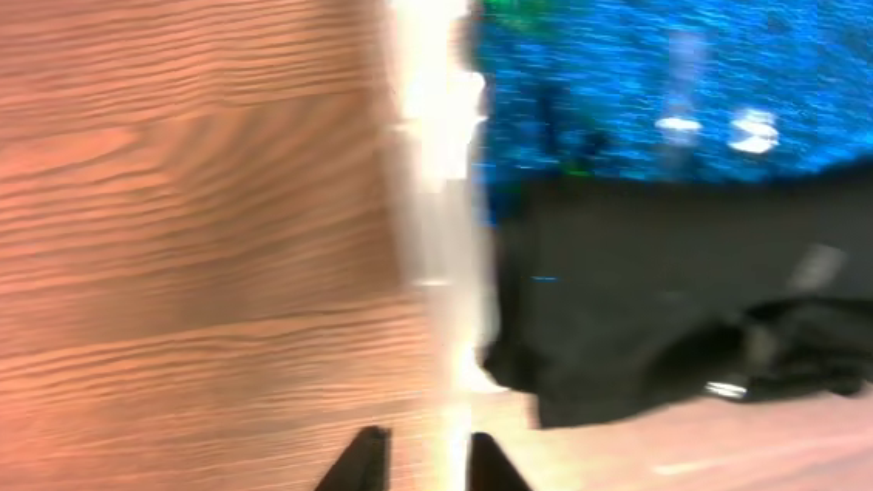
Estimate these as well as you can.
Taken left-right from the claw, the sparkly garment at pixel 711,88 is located 0.12 metres to the right.
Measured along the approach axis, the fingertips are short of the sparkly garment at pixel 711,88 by 0.16 metres.
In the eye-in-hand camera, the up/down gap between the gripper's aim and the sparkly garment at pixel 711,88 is 0.05 metres up.
